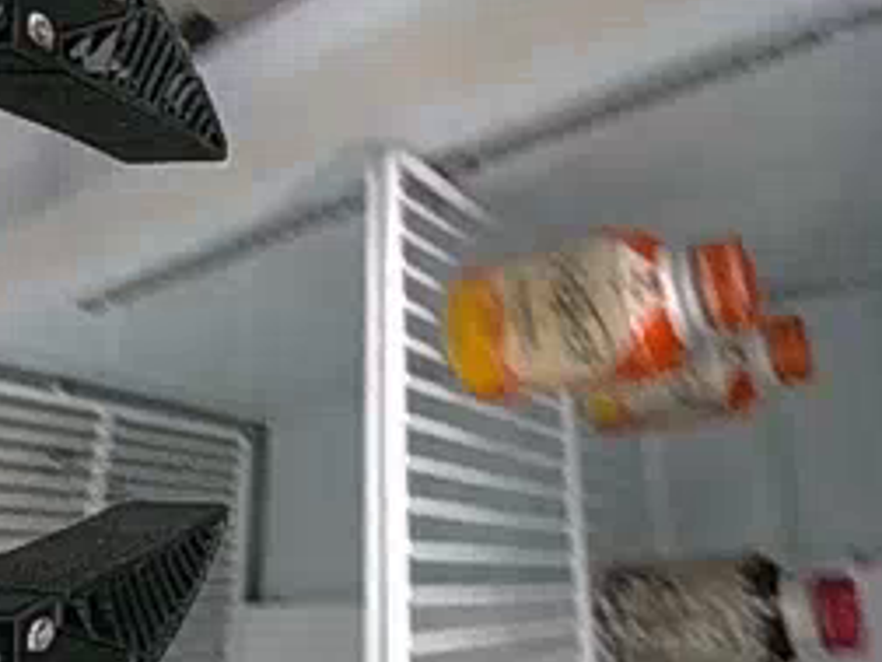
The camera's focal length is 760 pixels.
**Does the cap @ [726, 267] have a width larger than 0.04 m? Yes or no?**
No.

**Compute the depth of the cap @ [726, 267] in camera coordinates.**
About 11.6 in.

